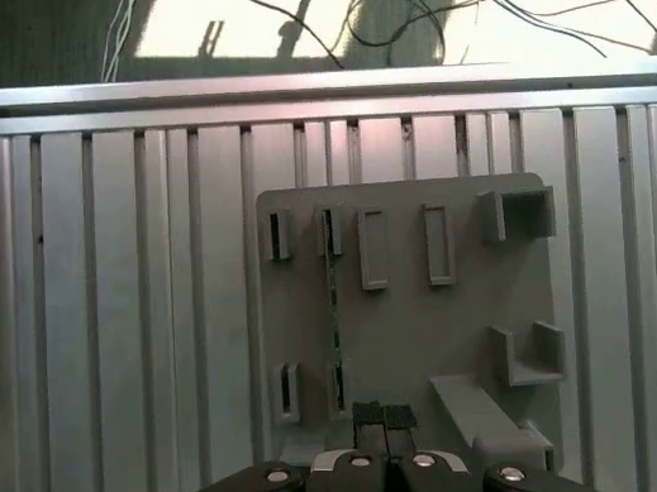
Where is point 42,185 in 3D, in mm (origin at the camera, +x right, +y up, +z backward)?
(-214, 46, -381)

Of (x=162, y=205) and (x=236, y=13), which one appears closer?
(x=162, y=205)

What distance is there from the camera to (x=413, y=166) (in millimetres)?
370

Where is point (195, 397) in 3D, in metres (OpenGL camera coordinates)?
(-0.097, -0.111, -0.373)

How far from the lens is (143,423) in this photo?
37.5 cm

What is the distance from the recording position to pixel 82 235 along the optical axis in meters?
0.378

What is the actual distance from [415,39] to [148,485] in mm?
1115

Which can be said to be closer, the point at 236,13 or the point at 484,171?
the point at 484,171

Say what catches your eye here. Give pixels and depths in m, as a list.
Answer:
- tall post (477, 407): 0.283 m
- holder (453, 325): 0.355 m

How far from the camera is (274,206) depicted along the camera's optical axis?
1.180 ft

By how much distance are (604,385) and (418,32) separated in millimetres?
1041

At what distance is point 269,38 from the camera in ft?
3.981

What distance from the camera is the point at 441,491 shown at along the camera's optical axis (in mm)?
102

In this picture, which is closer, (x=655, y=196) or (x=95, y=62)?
(x=655, y=196)

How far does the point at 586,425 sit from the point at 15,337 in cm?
42.5

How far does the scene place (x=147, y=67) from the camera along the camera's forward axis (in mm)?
1234

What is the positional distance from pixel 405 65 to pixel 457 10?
18.5 cm

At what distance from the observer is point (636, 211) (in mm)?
355
